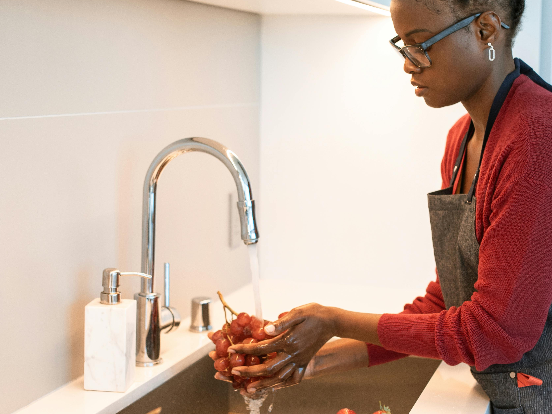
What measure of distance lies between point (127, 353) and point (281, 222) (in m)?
0.87

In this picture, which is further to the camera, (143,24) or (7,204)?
(143,24)

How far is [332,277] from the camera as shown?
202cm

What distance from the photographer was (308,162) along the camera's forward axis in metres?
2.00

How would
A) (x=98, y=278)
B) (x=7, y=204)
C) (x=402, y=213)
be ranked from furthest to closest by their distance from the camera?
(x=402, y=213) > (x=98, y=278) > (x=7, y=204)

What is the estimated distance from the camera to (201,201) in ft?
5.76

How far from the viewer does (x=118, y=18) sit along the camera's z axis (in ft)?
4.53

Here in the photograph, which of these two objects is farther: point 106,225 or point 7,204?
point 106,225

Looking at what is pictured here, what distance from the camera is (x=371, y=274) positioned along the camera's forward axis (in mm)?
1975

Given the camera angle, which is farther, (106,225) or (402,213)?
(402,213)

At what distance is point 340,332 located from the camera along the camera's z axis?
3.96 ft

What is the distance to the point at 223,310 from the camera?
157 centimetres

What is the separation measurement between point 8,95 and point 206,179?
700 millimetres

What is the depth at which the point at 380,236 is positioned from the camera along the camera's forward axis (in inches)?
77.0

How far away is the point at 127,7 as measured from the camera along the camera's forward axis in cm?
140

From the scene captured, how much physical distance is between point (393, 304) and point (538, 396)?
2.14 ft

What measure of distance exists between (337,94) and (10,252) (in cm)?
103

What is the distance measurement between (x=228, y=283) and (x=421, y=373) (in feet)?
1.74

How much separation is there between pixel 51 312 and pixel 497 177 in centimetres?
73

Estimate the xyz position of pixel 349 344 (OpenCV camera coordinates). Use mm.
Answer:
(128, 240, 1371)

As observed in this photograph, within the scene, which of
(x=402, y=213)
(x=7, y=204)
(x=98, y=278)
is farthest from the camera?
(x=402, y=213)

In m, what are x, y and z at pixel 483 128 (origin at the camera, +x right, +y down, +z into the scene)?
(0.34, -0.13, 1.28)

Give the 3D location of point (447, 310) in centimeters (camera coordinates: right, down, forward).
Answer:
(26, 16, 118)
